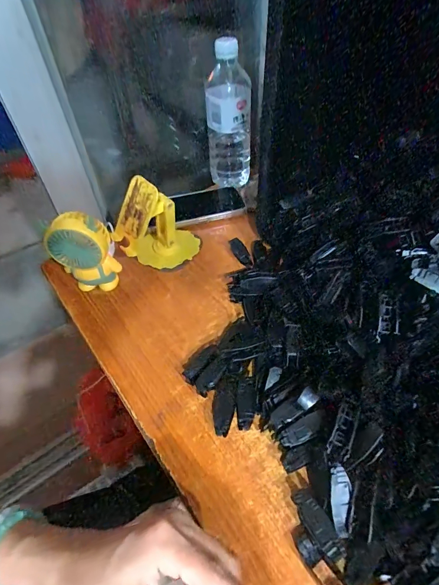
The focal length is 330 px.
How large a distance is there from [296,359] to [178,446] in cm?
13.8

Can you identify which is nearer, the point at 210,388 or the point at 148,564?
the point at 148,564

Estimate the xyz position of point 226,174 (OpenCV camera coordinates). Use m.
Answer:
(0.012, -0.213, 0.597)

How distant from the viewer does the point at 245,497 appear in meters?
0.275

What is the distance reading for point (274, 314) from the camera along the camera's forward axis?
0.369 meters

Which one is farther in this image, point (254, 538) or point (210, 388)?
point (210, 388)

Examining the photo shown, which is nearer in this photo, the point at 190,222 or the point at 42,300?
the point at 190,222

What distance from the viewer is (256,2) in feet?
1.375

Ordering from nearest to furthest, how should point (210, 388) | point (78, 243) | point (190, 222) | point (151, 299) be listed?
point (210, 388) → point (78, 243) → point (151, 299) → point (190, 222)

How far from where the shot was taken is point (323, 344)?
0.318 metres

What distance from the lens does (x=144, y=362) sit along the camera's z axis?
0.365 meters

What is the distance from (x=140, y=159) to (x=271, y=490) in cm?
66.6

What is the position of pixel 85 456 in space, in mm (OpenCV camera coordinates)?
(-337, 410, 831)

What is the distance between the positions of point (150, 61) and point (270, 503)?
516 millimetres

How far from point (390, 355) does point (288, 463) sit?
0.416ft

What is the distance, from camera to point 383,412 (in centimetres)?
26.7

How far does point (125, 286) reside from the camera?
0.450 m

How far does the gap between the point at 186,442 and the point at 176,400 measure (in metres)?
0.043

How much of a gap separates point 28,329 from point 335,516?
1.241 metres

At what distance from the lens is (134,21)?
1.023 ft

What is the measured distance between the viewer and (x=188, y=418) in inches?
12.66

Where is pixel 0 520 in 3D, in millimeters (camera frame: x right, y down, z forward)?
(-163, 169, 246)

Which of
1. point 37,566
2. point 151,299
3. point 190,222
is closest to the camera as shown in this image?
point 37,566
